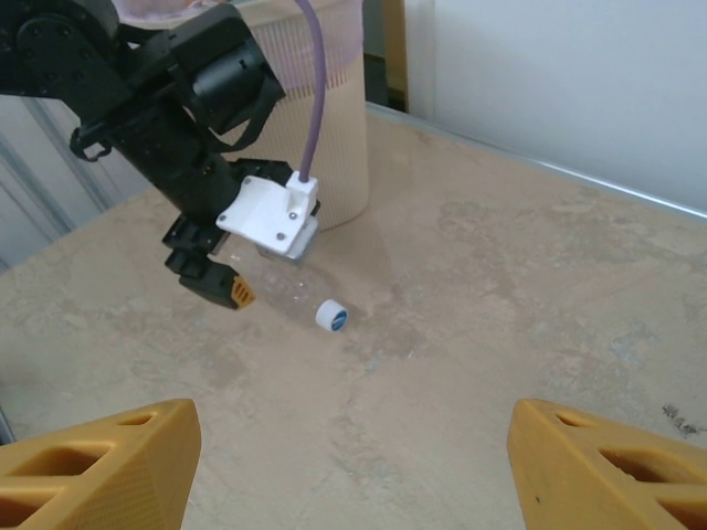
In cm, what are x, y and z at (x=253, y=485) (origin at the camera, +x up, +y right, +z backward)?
(-20.1, -8.8, -39.1)

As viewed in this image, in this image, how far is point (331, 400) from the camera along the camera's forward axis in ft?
1.44

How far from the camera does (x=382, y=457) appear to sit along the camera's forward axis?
39.3 cm

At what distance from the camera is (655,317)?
1.476 ft

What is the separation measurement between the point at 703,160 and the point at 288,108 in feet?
1.78

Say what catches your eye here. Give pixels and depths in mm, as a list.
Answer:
- bottle [289,289]: 546 mm

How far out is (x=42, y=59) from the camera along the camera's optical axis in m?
0.24

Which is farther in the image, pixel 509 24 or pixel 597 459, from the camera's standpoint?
pixel 509 24

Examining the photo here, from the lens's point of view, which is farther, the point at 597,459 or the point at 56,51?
the point at 56,51

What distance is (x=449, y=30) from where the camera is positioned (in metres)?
0.73

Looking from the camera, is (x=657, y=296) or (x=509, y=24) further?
(x=509, y=24)

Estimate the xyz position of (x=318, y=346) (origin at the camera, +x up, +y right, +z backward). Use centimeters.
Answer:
(-9.3, -3.6, -48.3)

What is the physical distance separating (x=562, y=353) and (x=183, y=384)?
1.313 feet

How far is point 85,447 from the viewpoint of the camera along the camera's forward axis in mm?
72

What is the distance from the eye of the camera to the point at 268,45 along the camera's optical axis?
40.9 cm

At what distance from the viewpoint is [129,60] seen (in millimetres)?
279

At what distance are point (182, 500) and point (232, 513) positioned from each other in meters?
0.34

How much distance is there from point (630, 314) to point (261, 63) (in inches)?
17.16
